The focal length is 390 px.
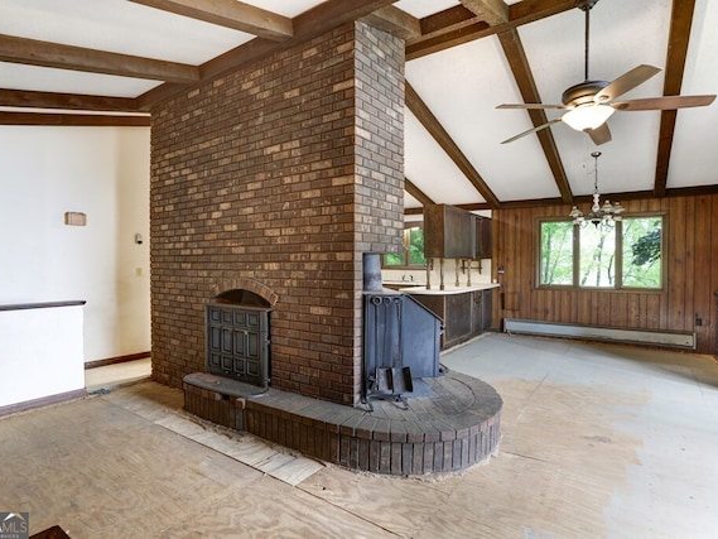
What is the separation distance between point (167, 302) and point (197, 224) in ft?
3.44

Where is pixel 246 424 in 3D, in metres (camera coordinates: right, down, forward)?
(-0.91, 1.26, 3.19)

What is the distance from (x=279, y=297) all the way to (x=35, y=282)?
330 cm

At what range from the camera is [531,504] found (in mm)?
2321

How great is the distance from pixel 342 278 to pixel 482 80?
3.16 meters

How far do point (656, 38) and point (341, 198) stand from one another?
3.43 m

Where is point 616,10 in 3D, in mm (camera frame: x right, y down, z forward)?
(2258, -2271, 3508)

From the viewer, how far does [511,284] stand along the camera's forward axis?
306 inches

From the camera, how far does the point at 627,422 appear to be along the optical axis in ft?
11.6

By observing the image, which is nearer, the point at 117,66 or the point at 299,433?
the point at 299,433

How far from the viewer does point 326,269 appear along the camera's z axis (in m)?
3.07

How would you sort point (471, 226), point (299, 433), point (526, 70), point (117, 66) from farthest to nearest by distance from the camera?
1. point (471, 226)
2. point (526, 70)
3. point (117, 66)
4. point (299, 433)

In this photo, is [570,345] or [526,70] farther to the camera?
[570,345]

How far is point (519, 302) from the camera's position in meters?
7.68

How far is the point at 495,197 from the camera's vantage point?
24.6 ft

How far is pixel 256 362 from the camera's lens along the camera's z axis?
3.48 m

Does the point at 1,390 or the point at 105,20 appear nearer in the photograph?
the point at 105,20

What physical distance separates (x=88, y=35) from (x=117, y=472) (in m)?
3.31

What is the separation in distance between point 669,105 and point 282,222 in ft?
10.3

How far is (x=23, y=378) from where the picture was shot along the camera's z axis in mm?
3630

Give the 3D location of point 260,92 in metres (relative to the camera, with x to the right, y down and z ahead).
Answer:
(-0.87, -1.56, 3.47)

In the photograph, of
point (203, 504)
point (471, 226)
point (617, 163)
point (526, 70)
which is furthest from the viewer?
point (471, 226)

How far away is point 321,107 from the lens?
3089mm
